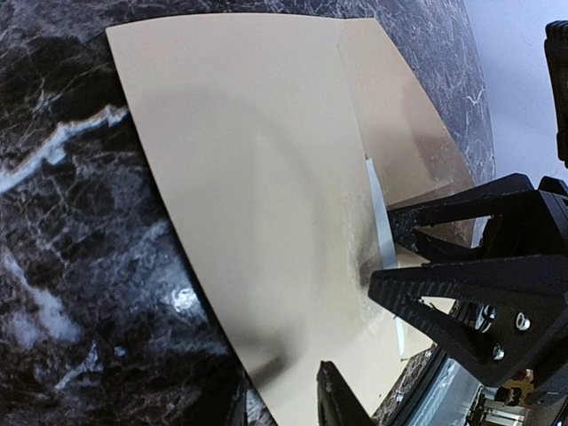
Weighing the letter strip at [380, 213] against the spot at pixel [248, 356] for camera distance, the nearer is the spot at pixel [248, 356].
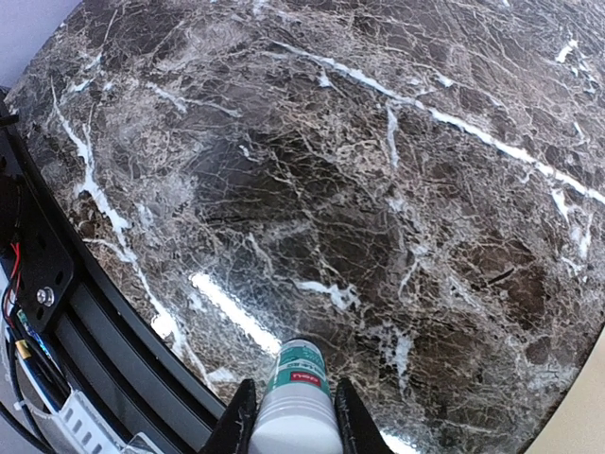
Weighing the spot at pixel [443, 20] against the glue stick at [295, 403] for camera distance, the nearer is the glue stick at [295, 403].
